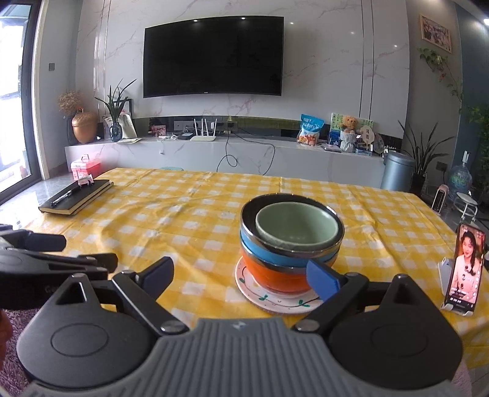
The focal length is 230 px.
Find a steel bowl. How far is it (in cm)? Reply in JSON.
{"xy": [255, 204], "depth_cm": 29.3}
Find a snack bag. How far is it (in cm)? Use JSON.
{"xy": [311, 126], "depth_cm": 172.3}
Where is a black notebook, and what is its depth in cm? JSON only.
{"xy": [85, 193], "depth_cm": 52.0}
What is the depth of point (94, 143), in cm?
185.6
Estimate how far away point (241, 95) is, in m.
1.74
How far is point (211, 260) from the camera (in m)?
0.36
